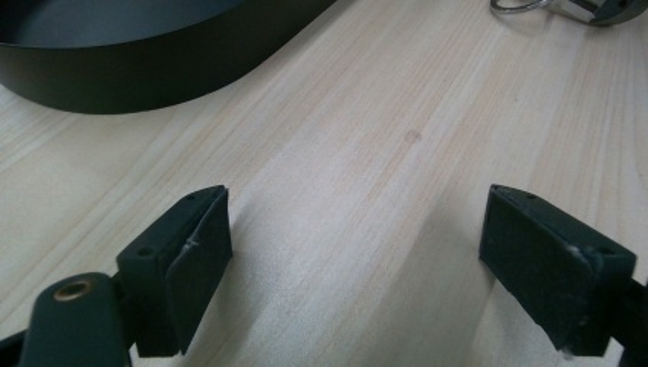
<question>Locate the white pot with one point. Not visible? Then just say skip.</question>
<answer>skip</answer>
<question>Depth estimate for the spot at 613,49, please.</question>
<answer>148 millimeters.</answer>
<question>Does the photo show a black oval tray? Return a boolean.</question>
<answer>True</answer>
